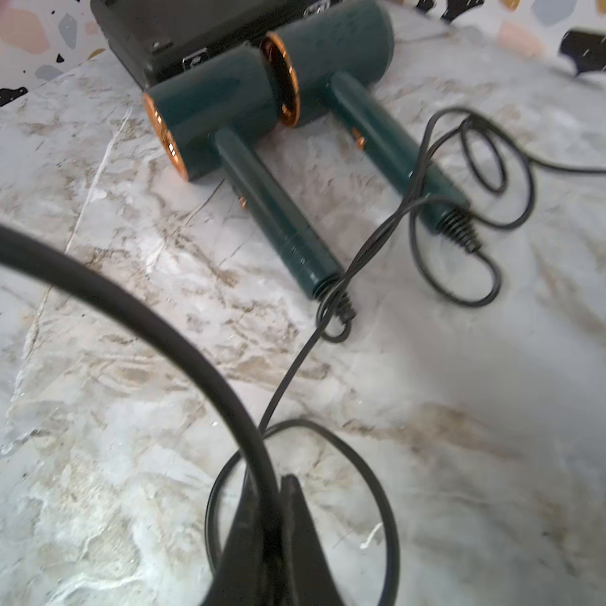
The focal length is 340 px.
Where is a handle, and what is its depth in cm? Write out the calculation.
Pixel: (307, 257)
Edges: (257, 222), (290, 198)
Size in pixels = √((290 − 257)² + (222 − 198)²) = 41 px
Physical size ≈ 3.0 cm
Depth = focal length × physical size ÷ size in pixels = 340 × 3.0 ÷ 41 = 24.9 cm
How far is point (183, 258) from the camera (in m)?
0.294
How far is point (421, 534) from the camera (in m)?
0.184
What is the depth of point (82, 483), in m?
0.222
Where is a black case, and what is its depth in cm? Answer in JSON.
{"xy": [163, 36], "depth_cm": 34.6}
